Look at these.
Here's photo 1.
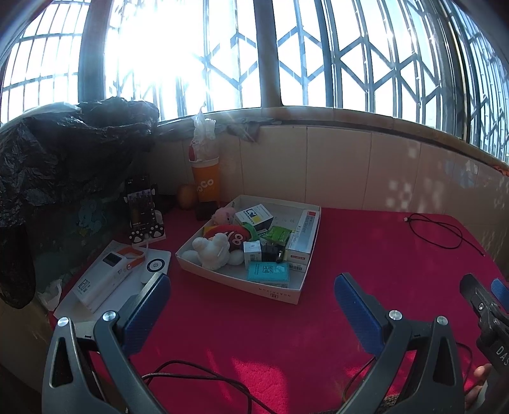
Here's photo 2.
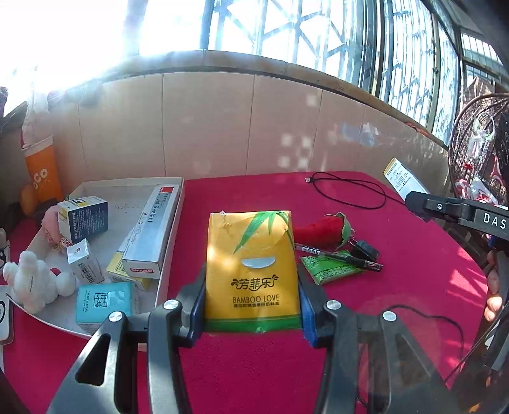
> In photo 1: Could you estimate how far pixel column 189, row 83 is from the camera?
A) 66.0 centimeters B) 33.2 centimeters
A
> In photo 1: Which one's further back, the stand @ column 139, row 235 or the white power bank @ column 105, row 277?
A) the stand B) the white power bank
A
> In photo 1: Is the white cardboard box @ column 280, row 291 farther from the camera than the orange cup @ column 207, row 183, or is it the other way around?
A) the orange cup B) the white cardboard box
A
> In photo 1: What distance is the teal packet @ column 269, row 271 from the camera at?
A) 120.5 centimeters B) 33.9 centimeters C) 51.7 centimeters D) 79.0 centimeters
B
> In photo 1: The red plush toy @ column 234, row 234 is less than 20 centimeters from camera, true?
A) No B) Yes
A
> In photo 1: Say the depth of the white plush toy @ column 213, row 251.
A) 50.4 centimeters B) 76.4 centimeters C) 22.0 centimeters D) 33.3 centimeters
D
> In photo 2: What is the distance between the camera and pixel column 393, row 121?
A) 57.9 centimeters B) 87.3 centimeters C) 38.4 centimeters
A
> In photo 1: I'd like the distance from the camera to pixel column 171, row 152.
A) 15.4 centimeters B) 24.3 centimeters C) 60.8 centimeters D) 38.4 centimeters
C
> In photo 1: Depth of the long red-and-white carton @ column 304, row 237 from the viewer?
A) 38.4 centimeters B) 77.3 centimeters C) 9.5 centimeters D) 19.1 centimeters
A
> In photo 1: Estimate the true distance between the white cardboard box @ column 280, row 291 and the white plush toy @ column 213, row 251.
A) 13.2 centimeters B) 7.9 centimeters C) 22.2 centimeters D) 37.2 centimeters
A
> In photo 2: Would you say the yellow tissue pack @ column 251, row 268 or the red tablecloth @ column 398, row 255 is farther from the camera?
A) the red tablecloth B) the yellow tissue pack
A
